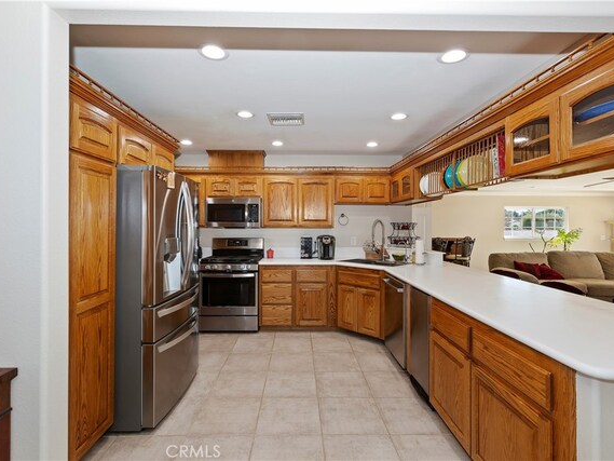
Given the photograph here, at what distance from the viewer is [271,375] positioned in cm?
288

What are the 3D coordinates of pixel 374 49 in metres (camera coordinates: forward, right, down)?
(1.90, 0.40, -1.08)

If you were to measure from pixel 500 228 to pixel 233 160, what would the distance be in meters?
7.22

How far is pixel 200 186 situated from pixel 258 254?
126 centimetres

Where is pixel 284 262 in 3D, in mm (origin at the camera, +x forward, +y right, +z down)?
(4145, -301, 425)

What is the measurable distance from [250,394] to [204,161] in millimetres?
3317

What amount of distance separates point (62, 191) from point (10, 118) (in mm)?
289

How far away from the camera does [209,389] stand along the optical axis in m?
2.62

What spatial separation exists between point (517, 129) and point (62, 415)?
2767 millimetres

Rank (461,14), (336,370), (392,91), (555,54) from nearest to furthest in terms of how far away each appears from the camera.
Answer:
(461,14) → (555,54) → (392,91) → (336,370)

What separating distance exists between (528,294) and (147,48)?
288cm

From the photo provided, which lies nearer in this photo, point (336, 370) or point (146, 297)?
point (146, 297)

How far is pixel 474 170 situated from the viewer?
2.56 m

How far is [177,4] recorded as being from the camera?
1.17 m

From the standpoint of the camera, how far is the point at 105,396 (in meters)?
1.90

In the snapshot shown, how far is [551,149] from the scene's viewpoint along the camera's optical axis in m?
1.72

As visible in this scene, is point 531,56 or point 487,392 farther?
point 531,56

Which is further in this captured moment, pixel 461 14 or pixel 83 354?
pixel 83 354

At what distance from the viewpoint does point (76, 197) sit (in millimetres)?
1594

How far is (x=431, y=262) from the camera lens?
3.74 metres

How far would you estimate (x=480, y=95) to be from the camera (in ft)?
8.53

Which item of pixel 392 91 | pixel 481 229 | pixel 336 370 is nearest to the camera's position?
pixel 392 91

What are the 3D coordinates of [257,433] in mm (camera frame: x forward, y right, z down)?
(2061, -326, 1324)
